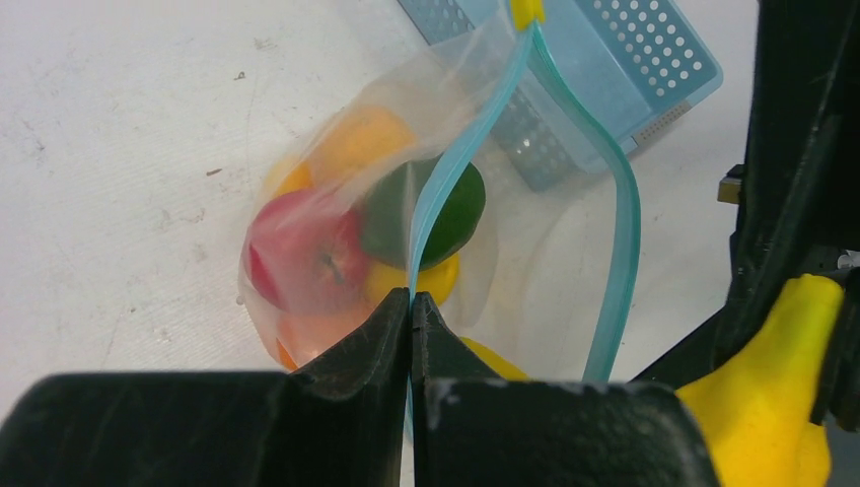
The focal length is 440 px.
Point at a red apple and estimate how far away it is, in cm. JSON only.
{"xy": [305, 261], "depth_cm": 25.2}
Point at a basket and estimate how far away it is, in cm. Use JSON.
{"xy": [640, 70], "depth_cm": 47.7}
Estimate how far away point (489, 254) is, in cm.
41.0
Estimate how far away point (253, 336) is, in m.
0.345
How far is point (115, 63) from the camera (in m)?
0.361
